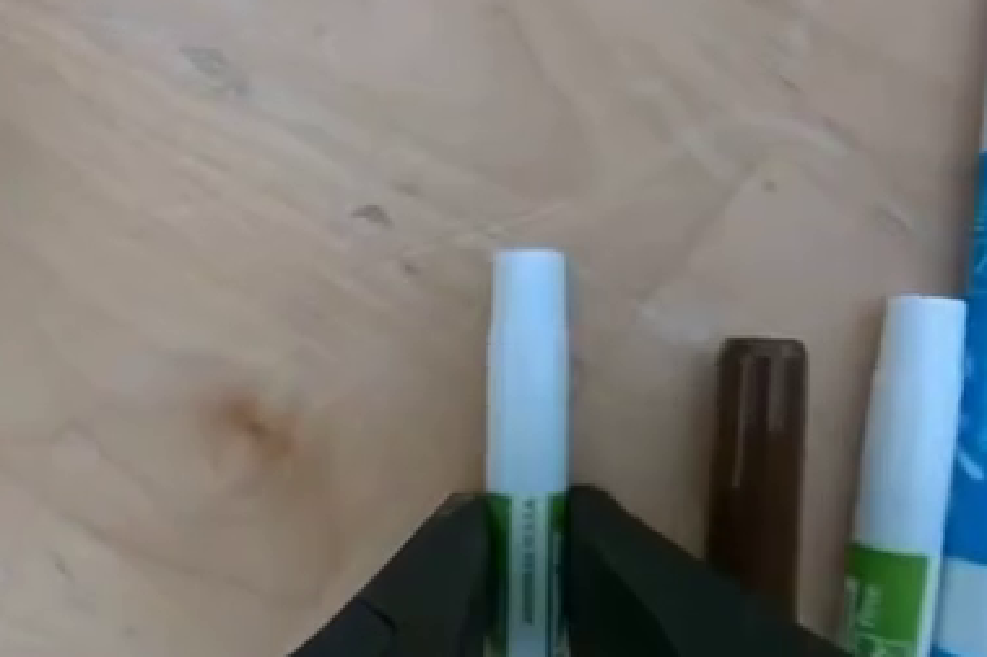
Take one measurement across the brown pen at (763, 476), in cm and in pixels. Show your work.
Real span ≈ 1.0 cm
Endpoints: (709, 474), (800, 478)
Apparent span = √((800 − 709)² + (478 − 474)²) = 91 px
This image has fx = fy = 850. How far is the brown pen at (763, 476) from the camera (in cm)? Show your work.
Distance from the camera = focal length × real span / apparent span = 850 × 1.0 / 91 = 9.3 cm
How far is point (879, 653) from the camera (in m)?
0.10
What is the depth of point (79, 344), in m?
0.11
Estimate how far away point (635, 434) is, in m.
0.11
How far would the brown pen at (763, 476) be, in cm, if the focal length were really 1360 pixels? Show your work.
Distance from the camera = focal length × real span / apparent span = 1360 × 1.0 / 91 = 14.9 cm
